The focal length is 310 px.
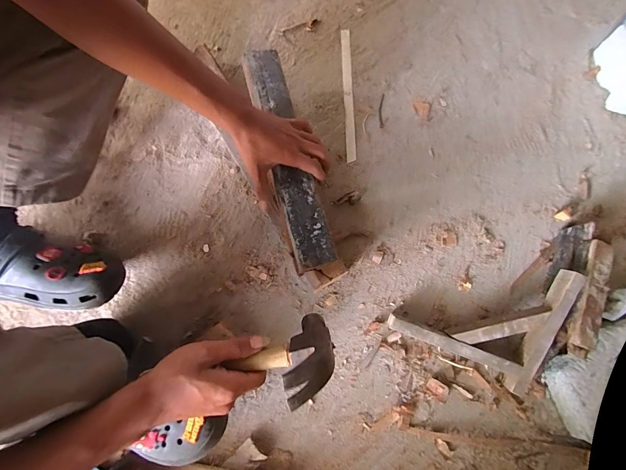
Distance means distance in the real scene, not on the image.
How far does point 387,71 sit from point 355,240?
0.34 meters

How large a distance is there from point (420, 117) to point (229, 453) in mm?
642

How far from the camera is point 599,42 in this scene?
2.067 feet

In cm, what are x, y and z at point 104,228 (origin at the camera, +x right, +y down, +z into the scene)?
(-35.2, -1.0, 52.7)

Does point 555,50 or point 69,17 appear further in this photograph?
point 555,50

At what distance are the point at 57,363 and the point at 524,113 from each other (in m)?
0.78

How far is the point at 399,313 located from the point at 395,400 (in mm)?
131

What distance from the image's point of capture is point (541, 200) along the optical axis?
55.9cm

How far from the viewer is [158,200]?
0.54 metres

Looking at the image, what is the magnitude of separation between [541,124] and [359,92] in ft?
1.15

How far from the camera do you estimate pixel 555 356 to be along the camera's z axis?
0.50 m

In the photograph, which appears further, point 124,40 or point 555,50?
point 555,50

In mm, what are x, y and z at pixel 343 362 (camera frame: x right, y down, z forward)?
(49, 202, 495)

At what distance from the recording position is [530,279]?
52.8 cm

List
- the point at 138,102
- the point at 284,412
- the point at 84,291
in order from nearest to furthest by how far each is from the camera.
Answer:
the point at 84,291 < the point at 284,412 < the point at 138,102

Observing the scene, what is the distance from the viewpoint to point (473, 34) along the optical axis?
2.056 feet

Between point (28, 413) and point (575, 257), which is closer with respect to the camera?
point (28, 413)

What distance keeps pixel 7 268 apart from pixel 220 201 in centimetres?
29.1

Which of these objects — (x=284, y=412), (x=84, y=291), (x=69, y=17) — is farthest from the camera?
(x=284, y=412)

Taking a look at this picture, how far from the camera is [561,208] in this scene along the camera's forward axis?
55.7cm

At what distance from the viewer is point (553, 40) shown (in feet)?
2.04

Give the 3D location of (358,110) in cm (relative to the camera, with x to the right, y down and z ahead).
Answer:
(8.6, -23.3, 58.3)

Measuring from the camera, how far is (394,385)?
489 mm
